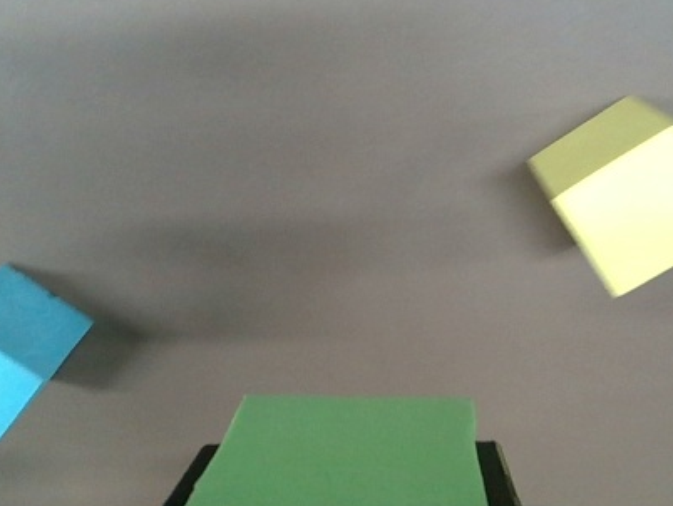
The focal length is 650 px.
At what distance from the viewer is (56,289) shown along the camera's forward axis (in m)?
0.402

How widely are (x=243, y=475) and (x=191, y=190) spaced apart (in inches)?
9.76

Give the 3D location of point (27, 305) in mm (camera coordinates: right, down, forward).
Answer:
(-175, 30, 385)

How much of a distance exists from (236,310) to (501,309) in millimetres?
156

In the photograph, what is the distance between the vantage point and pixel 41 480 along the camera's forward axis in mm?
469

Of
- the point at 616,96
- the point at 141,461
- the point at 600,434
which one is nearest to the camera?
the point at 616,96

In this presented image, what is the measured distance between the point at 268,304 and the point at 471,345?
12.3 cm

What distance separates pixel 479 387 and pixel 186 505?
29.2 cm

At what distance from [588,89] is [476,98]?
0.185 ft

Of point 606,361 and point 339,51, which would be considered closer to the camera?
point 339,51

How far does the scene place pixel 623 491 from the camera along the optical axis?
0.416 m

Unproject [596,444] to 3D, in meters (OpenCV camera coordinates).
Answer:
(0.166, 0.122, 0.403)

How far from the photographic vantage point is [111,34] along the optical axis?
33.4cm

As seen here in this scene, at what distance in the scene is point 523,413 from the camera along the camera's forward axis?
39.9 cm

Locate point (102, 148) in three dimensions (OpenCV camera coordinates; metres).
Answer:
(-0.126, -0.057, 0.360)

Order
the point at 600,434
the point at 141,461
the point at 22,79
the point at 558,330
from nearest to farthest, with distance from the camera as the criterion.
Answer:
the point at 22,79
the point at 558,330
the point at 600,434
the point at 141,461

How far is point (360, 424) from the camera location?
158 millimetres

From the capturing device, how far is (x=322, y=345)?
1.297 feet

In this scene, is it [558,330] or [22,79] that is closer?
[22,79]

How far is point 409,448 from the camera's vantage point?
14.4 cm

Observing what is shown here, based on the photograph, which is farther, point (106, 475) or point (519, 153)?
point (106, 475)

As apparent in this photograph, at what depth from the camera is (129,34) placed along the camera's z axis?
33.2 cm

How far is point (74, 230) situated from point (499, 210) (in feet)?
0.791
